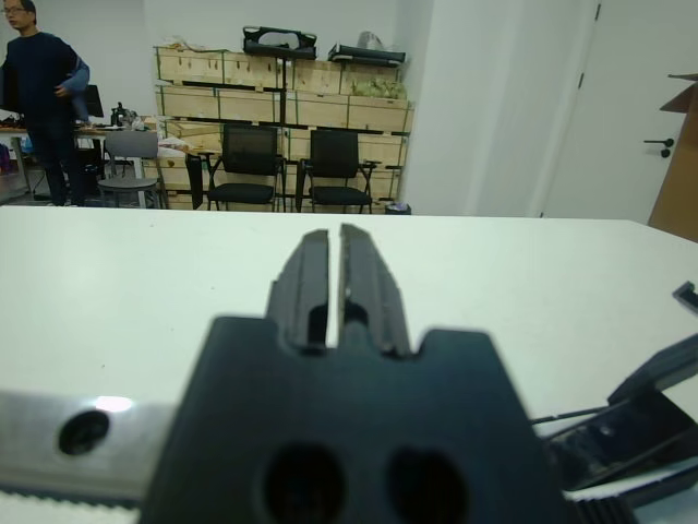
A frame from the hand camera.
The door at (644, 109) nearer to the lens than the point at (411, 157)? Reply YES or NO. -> YES.
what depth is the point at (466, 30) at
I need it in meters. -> Approx. 2.32 m.
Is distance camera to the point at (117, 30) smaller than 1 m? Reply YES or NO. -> NO.
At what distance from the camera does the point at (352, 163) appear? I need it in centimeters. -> Approx. 244 cm.
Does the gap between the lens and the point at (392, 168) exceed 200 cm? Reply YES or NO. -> YES.
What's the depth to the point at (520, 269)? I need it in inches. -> Approx. 18 in.
